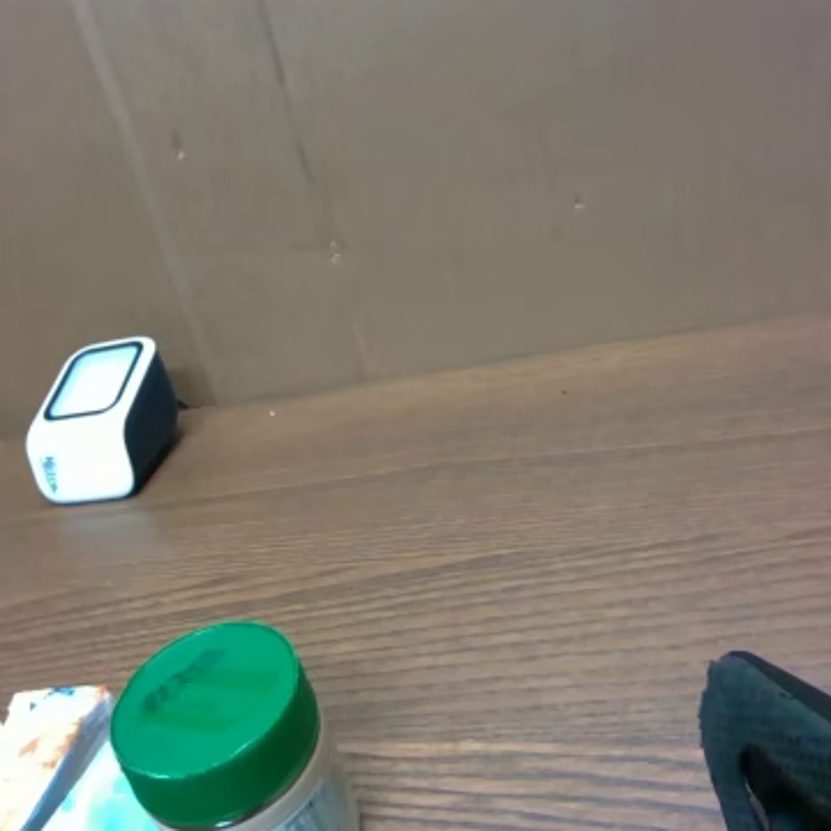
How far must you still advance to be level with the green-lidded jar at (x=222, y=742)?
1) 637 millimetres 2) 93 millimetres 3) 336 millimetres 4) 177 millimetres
2)
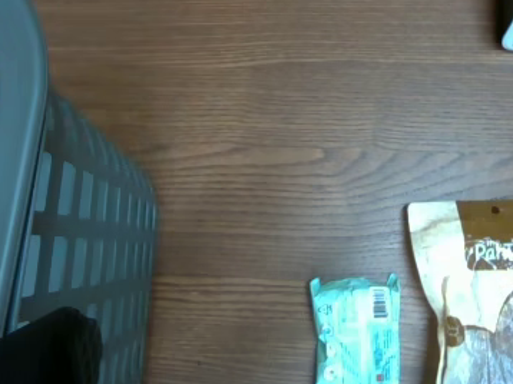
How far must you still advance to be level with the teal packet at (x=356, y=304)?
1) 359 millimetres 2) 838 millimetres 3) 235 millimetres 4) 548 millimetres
3)
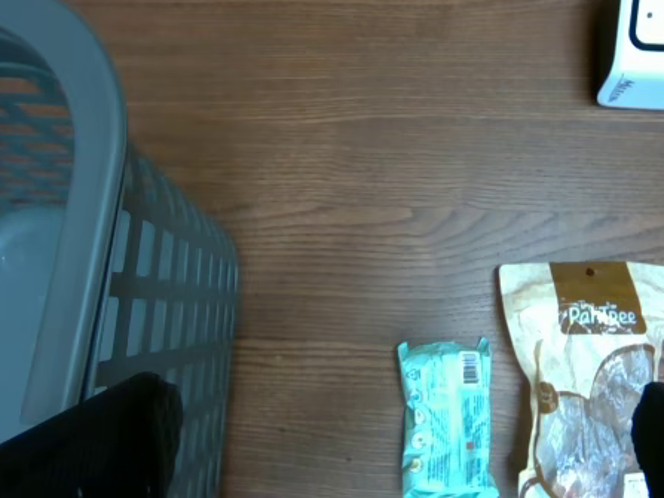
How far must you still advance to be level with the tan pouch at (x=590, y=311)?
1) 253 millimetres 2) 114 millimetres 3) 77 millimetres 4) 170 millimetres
1)
